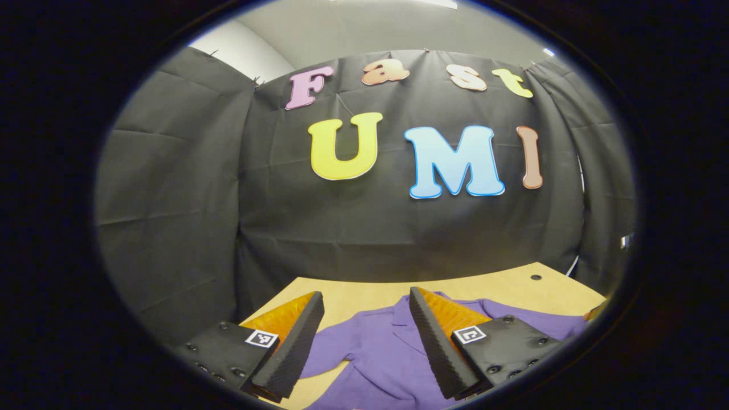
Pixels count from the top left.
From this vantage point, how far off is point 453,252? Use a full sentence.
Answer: Measured from the camera, point 453,252 is 0.662m away.
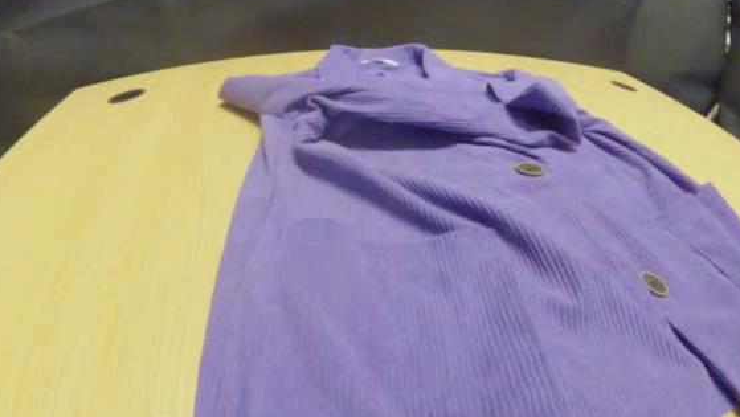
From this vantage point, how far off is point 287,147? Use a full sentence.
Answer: Measured from the camera, point 287,147 is 0.352m away.
